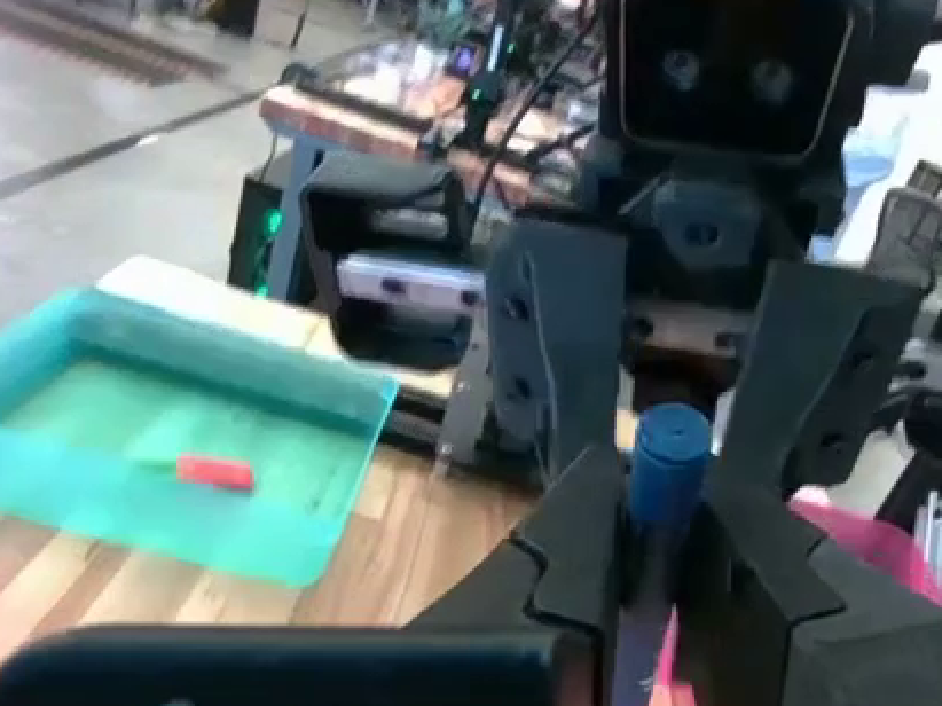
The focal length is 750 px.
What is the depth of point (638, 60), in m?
0.156
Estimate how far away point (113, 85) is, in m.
3.876
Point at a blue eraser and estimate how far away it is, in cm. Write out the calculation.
Position in the image: (668, 452)
Edges: (663, 523), (676, 404)
Apparent size = √((676 − 663)² + (523 − 404)²) = 120 px
Physical size ≈ 1.4 cm
Depth = focal length × physical size ÷ apparent size = 750 × 1.4 ÷ 120 = 8.8 cm
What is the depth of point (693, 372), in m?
0.186
